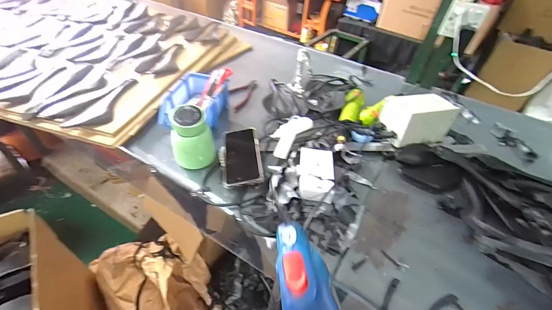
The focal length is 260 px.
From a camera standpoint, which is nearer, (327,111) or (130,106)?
(130,106)

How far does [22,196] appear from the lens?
1.51 metres

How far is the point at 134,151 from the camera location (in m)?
0.60

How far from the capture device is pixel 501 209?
0.49 metres

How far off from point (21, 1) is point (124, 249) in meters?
1.23

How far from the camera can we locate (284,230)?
0.18 meters

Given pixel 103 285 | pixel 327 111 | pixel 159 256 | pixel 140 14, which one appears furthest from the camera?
pixel 140 14

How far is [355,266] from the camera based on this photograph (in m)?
0.43

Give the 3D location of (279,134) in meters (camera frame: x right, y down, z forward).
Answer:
(0.008, -0.049, 0.619)

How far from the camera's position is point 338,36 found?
2643 mm

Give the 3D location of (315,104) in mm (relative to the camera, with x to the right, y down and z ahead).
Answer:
(111, -142, 731)

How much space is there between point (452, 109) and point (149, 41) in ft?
3.14

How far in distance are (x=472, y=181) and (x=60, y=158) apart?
5.990ft

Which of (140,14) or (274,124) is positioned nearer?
(274,124)

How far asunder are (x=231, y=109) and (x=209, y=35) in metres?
0.46

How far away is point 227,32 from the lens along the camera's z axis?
42.12 inches

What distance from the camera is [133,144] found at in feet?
1.97

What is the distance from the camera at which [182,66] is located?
2.650ft

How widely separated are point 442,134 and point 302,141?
361 mm

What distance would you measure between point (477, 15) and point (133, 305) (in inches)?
56.25

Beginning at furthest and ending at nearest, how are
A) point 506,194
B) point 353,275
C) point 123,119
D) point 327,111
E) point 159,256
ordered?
point 159,256
point 327,111
point 123,119
point 506,194
point 353,275

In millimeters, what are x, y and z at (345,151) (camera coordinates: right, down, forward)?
(165, -9, 613)

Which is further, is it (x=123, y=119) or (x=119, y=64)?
(x=119, y=64)
